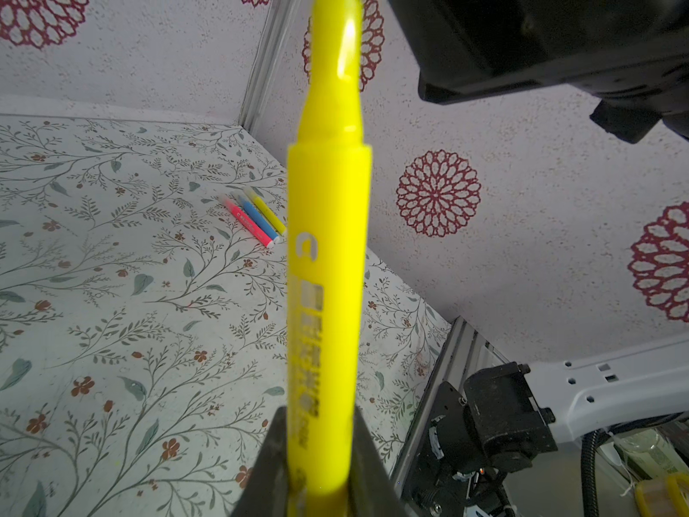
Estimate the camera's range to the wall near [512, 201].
The depth is 566 mm.

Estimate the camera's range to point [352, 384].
The depth is 63 mm.

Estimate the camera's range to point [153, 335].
The depth is 306 mm.

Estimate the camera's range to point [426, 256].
The depth is 675 mm.

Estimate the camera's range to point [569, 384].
The depth is 316 mm.

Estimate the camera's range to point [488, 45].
The depth is 84 mm.

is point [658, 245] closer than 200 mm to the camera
no

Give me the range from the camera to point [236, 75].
Roughly 702 mm from the viewpoint.

